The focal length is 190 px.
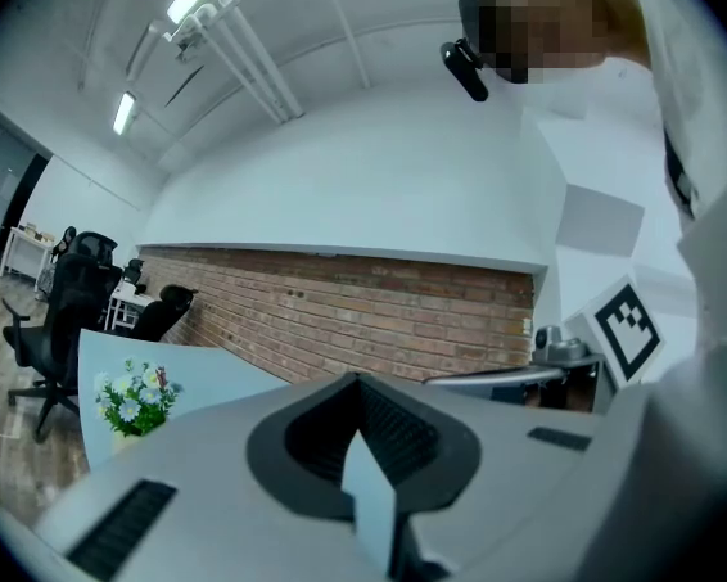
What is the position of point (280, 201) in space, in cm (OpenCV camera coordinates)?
(-49.6, -53.5, 103.0)

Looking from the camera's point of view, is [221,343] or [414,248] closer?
[414,248]

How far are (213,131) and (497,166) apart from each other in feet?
10.865

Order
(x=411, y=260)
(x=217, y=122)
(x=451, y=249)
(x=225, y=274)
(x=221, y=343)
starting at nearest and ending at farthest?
(x=451, y=249)
(x=411, y=260)
(x=221, y=343)
(x=225, y=274)
(x=217, y=122)

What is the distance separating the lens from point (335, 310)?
90.5 centimetres

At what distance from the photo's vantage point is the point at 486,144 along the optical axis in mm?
740

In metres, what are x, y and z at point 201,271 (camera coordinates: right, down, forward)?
(-1.411, -0.149, 1.377)

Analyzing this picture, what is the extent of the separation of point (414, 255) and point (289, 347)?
739 mm

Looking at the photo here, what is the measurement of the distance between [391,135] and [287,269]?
99.8cm

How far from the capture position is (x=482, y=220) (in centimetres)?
66.3

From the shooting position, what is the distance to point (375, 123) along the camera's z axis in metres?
0.995

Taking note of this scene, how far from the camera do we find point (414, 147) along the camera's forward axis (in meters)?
0.853

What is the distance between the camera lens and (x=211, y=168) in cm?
167.2

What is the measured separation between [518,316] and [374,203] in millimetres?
781

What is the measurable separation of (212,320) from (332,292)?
3.192ft

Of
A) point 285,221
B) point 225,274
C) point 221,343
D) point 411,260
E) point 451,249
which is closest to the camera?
point 451,249

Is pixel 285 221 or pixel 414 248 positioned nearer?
pixel 414 248

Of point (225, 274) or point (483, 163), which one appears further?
point (225, 274)

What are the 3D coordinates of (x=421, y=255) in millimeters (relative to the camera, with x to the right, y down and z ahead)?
(230, -140, 732)

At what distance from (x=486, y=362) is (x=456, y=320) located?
0.203 m

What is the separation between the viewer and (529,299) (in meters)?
0.659

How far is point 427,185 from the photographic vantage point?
77.2cm

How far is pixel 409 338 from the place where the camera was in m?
0.775
